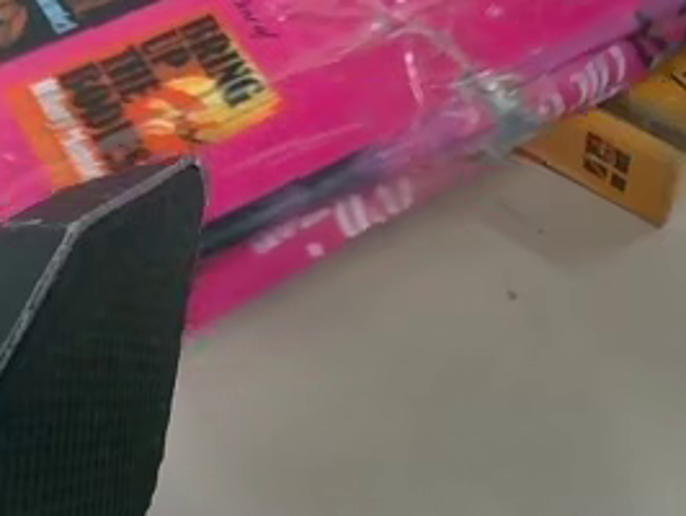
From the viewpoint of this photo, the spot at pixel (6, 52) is 0.20 metres away.
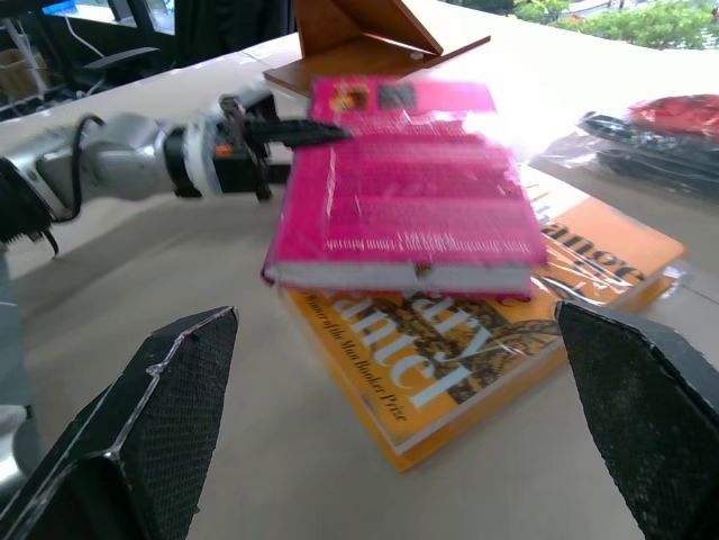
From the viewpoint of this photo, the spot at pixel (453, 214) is 0.25 metres away.
